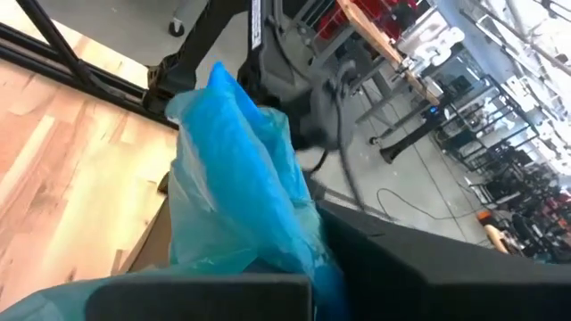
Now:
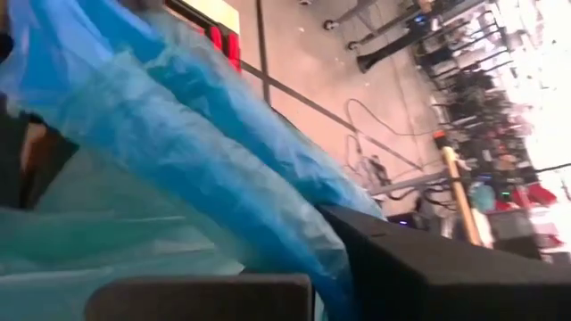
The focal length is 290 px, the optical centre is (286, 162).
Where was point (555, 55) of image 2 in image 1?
out of view
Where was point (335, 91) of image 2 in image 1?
[365, 183]
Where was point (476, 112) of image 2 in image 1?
[520, 188]
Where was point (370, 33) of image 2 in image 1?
[389, 128]
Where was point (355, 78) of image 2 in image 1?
[382, 168]
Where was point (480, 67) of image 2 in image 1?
[509, 143]
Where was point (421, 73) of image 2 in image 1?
[448, 156]
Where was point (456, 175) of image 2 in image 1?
[507, 254]
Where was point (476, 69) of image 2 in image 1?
[506, 146]
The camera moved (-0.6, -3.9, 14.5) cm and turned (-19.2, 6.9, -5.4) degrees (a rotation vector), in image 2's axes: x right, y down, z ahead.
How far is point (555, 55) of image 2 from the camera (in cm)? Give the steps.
Match in image 1: out of view, so can't triangulate
Estimated depth ≈ 431.6 cm
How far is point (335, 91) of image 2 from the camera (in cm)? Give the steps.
Match in image 1: (365, 183)
Lens distortion: small
Without the rotation = (365, 183) rotated by (19.2, -6.9, 5.4) degrees = (332, 91)
Shift in x = 332 - 335 = -3 px, too small to triangulate
Estimated depth ≈ 303.9 cm
